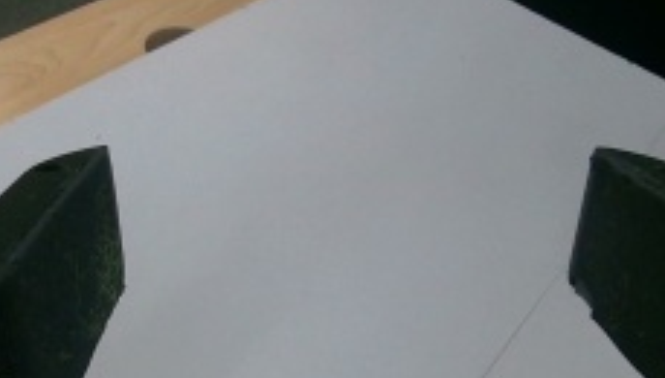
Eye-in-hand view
> Distance from camera to the spot at (410, 65): does it exceed 1 meter? Return a boolean.
false
> What's the depth of the spot at (82, 117) in this frame? I need it in meters.
0.387
> Determine the distance from the spot at (410, 65) to the spot at (190, 56). I need it in meters.
0.163
> Who is nearer to the camera, the spot at (256, 330) or the spot at (190, 56)?
spot at (256, 330)
> Work out whether the spot at (39, 135) or the spot at (233, 318) is the more distant one.
spot at (39, 135)
> What's the depth to the spot at (466, 254)? I need it in meters.
0.362
